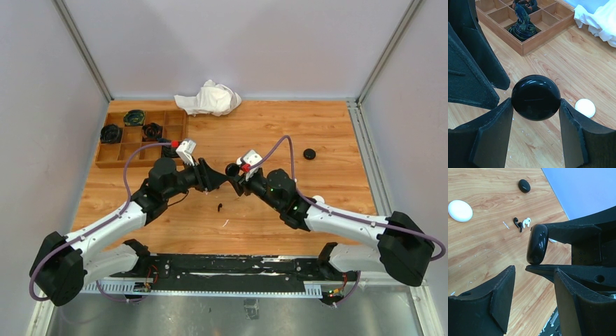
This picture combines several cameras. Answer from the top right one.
Q: Ignore everything else; how wide is the glossy black round charging case at x=535, y=97? (in centimetres) Roughly is fine.
A: 5 centimetres
